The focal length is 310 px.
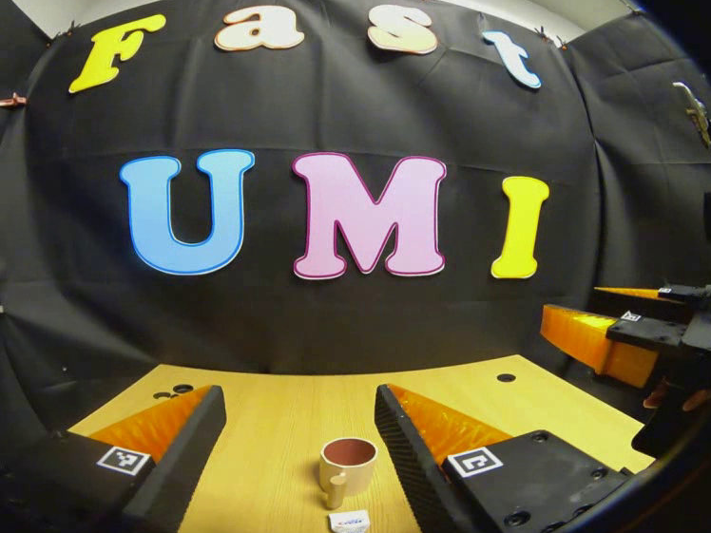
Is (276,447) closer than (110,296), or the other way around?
(276,447)

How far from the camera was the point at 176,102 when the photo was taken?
0.546 meters

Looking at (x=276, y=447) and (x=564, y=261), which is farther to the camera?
(x=564, y=261)

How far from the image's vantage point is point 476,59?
2.150 ft

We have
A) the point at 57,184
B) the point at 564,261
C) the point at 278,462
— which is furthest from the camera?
the point at 564,261

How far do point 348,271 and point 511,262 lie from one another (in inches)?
17.78

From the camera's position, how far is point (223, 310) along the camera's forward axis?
0.674 m

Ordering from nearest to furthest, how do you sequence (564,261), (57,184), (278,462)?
(278,462) → (57,184) → (564,261)

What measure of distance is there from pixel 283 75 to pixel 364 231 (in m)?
0.476

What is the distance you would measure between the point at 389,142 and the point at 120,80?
30.51 inches

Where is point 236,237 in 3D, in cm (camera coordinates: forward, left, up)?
(63.5, 26.3, 7.4)

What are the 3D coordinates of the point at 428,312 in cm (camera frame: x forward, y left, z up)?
(74.9, -18.6, -13.0)

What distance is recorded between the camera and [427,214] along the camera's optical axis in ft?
2.301

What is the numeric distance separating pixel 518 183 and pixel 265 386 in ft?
2.909

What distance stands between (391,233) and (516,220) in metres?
0.367

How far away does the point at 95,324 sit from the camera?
0.569m

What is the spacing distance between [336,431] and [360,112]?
0.781m

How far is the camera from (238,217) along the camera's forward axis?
0.628 m

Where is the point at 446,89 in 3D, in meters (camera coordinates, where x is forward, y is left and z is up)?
(0.659, -0.265, 0.521)

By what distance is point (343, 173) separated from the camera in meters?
0.655

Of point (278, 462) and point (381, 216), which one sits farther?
point (381, 216)

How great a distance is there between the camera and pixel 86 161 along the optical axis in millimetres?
516

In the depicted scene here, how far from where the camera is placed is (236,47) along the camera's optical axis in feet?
1.767
